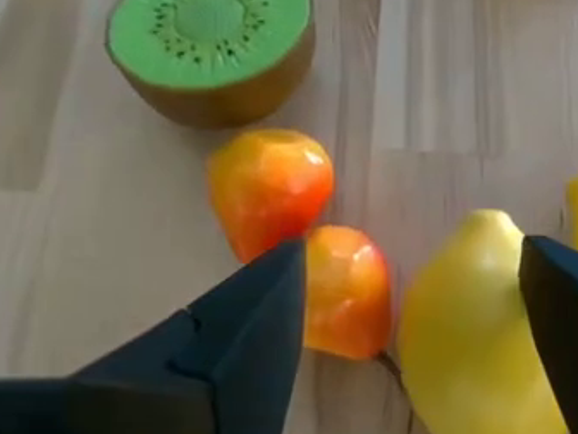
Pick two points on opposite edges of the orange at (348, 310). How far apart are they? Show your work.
Real size ≈ 3.1 cm
Endpoints: (348, 228), (348, 359)
Apparent size = 359 - 228 = 131 px
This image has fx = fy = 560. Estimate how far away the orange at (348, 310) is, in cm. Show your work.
Depth = focal length · real size / apparent size = 560 · 3.1 / 131 = 13.3 cm
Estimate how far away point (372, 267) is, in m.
0.13
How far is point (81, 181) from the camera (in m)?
0.16
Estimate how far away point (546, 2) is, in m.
0.18
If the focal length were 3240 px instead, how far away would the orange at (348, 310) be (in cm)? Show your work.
Depth = focal length · real size / apparent size = 3240 · 3.1 / 131 = 76.7 cm
